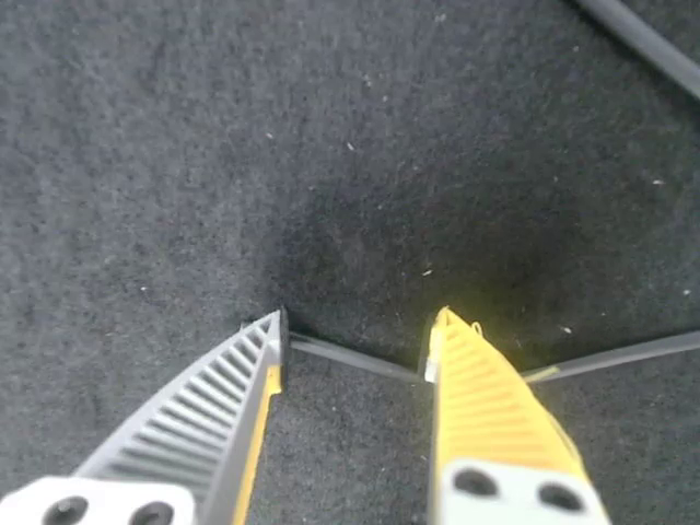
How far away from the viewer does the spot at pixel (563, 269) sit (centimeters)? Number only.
12.4

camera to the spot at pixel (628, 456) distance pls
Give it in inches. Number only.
5.9

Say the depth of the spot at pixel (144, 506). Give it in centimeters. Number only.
6.5

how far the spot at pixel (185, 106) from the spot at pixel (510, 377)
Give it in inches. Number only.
3.5

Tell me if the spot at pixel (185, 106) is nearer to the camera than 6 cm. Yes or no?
no

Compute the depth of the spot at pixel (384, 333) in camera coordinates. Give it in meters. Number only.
0.133

